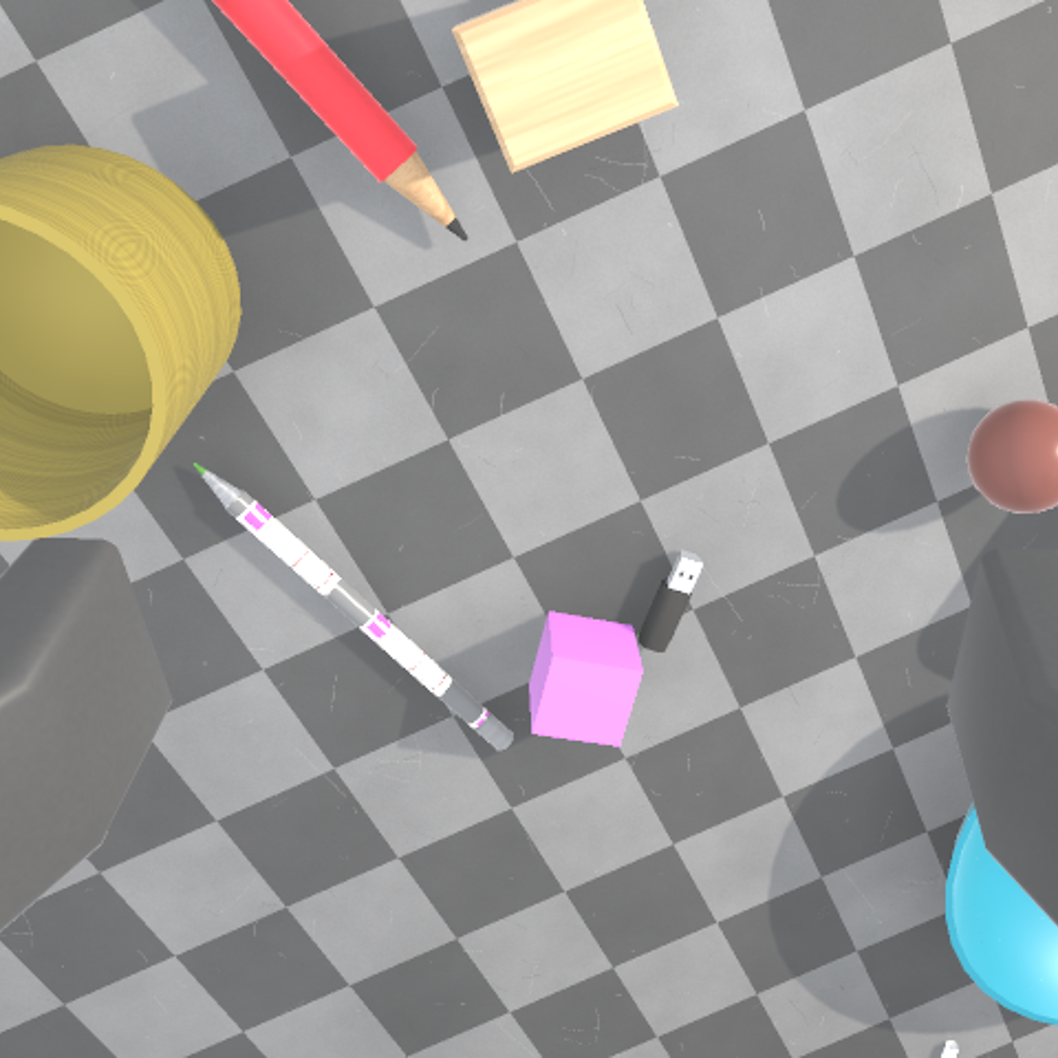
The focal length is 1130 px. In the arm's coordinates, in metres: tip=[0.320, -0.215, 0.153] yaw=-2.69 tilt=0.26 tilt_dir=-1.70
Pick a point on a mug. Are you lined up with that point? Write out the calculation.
Mug: at (3, 344)
Spot straight below the gripper: (511, 207)
Error right in the image ≈ -0.144 m
Error up in the image ≈ -0.037 m
Image right, in the arm's axes = (cos(yaw), sin(yaw)) = (cos(-2.69), sin(-2.69)) = (-0.900, -0.436)
Image up, in the arm's axes = (-sin(yaw), cos(yaw)) = (0.436, -0.900)
Move = error right × image right + error up × image up = -0.144 × (-0.900, -0.436) + (-0.037) × (0.436, -0.900) = (0.113, 0.096) m
Goal = tip + move = (0.320, -0.215) + (0.113, 0.096) = (0.433, -0.119) m
Distance to move = √(0.113² + 0.096²) = 0.148 m
Lined up (within 0.02 m)? 0.148 ≥ 0.02, so no
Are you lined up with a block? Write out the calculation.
Block: at (563, 73)
Spot straight below the gripper: (511, 207)
Error right in the image ≈ 0.013 m
Error up in the image ≈ 0.039 m
Image right, in the arm's axes = (cos(yaw), sin(yaw)) = (cos(-2.69), sin(-2.69)) = (-0.900, -0.436)
Image up, in the arm's axes = (-sin(yaw), cos(yaw)) = (0.436, -0.900)
Move = error right × image right + error up × image up = 0.013 × (-0.900, -0.436) + 0.039 × (0.436, -0.900) = (0.005, -0.041) m
Goal = tip + move = (0.320, -0.215) + (0.005, -0.041) = (0.325, -0.256) m
Distance to move = √(0.005² + (-0.041)²) = 0.041 m
Lined up (within 0.02 m)? 0.041 ≥ 0.02, so no
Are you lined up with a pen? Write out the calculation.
Pen: at (358, 609)
Spot straight below the gripper: (511, 207)
Error right in the image ≈ -0.055 m
Error up in the image ≈ -0.127 m
Image right, in the arm's axes = (cos(yaw), sin(yaw)) = (cos(-2.69), sin(-2.69)) = (-0.900, -0.436)
Image up, in the arm's axes = (-sin(yaw), cos(yaw)) = (0.436, -0.900)
Move = error right × image right + error up × image up = -0.055 × (-0.900, -0.436) + (-0.127) × (0.436, -0.900) = (-0.006, 0.138) m
Goal = tip + move = (0.320, -0.215) + (-0.006, 0.138) = (0.314, -0.077) m
Distance to move = √((-0.006)² + 0.138²) = 0.138 m
Lined up (within 0.02 m)? 0.138 ≥ 0.02, so no
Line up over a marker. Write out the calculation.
Marker: at (340, 100)
Spot straight below the gripper: (511, 207)
Error right in the image ≈ -0.043 m
Error up in the image ≈ 0.030 m
Image right, in the arm's axes = (cos(yaw), sin(yaw)) = (cos(-2.69), sin(-2.69)) = (-0.900, -0.436)
Image up, in the arm's axes = (-sin(yaw), cos(yaw)) = (0.436, -0.900)
Move = error right × image right + error up × image up = -0.043 × (-0.900, -0.436) + 0.030 × (0.436, -0.900) = (0.052, -0.008) m
Goal = tip + move = (0.320, -0.215) + (0.052, -0.008) = (0.372, -0.223) m
Distance to move = √(0.052² + (-0.008)²) = 0.053 m
Lined up before moving (within 0.02 m)? 0.053 ≥ 0.02, so no
